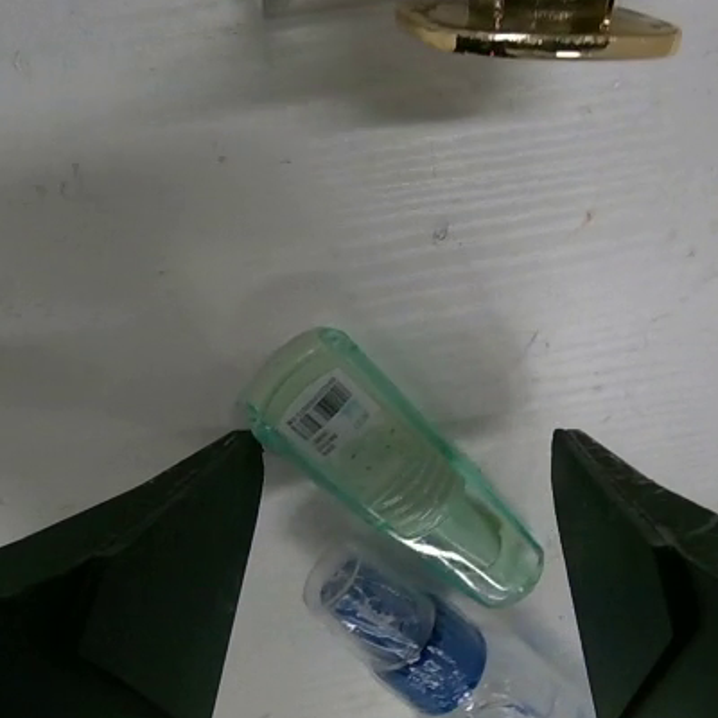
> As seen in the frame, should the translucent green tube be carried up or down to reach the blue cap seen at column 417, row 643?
down
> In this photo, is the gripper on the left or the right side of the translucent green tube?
right
